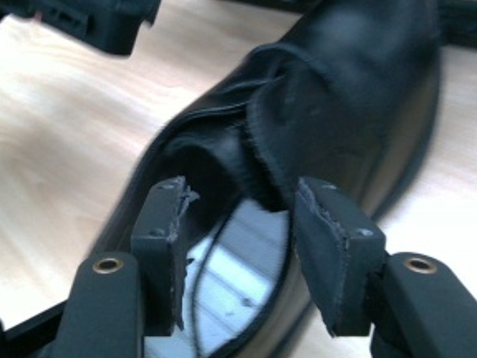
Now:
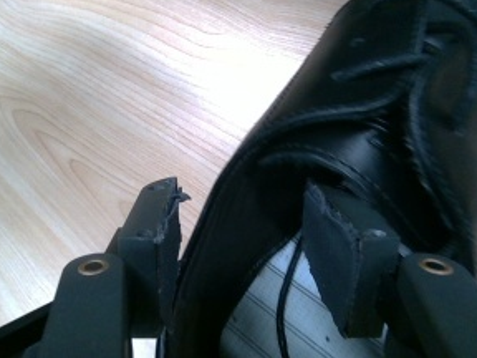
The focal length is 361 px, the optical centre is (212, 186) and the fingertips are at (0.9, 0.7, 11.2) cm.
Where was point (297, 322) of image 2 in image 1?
[204, 301]
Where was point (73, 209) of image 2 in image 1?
[36, 225]
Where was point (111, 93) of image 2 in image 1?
[81, 130]
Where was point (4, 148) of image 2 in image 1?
out of view
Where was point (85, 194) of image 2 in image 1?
[48, 212]
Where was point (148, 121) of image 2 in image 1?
[109, 153]
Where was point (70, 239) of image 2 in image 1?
[29, 251]
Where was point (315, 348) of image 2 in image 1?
[217, 322]
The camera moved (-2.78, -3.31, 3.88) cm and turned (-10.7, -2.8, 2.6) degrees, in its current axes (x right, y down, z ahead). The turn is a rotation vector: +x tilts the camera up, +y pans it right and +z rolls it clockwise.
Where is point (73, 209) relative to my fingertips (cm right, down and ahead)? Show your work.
Match in image 1: (36, 225)
Lens distortion: small
Corrected for the turn = (36, 225) rotated by (10.7, 2.8, -2.6) degrees = (58, 165)
Parallax in y = 165 - 209 = -44 px
Pixels from centre = 165 - 186 = -21 px
Depth = (focal length * move down - pixels from centre * move ahead) / parallax = (361 * (-3.31) - (-21) * 3.88) / (-44) = (-1194.91 - (-81.48)) / (-44) = -1113.43 / (-44) = 25.3 cm
Right of the camera = (x - centre x) * depth / focal length = (73 - 212) * 25.3 / 361 = -9.7 cm
Down from the camera = (y - centre y) * depth / focal length = (209 - 186) * 25.3 / 361 = 1.6 cm
From the fingertips = (right, down, depth) - fingertips = (-9.7, 1.6, 25.3) - (0.9, 0.7, 11.2) = (-10.6, 0.9, 14.1) cm
Is that point where the fingertips would close? no
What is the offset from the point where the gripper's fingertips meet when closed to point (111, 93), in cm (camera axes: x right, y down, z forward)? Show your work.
Match in image 1: (81, 130)
Lens distortion: small
Corrected for the turn = (81, 130) rotated by (10.7, 2.8, -2.6) degrees = (91, 66)
Parallax in y = 66 - 93 = -27 px
Pixels from centre = 66 - 186 = -120 px
Depth = (focal length * move down - pixels from centre * move ahead) / parallax = (361 * (-3.31) - (-120) * 3.88) / (-27) = (-1194.91 - (-465.6)) / (-27) = -729.31 / (-27) = 27.0 cm
Right of the camera = (x - centre x) * depth / focal length = (111 - 212) * 27.0 / 361 = -7.6 cm
Down from the camera = (y - centre y) * depth / focal length = (93 - 186) * 27.0 / 361 = -7.0 cm
From the fingertips = (right, down, depth) - fingertips = (-7.6, -7.0, 27.0) - (0.9, 0.7, 11.2) = (-8.5, -7.7, 15.8) cm
Is that point where the fingertips would close? no
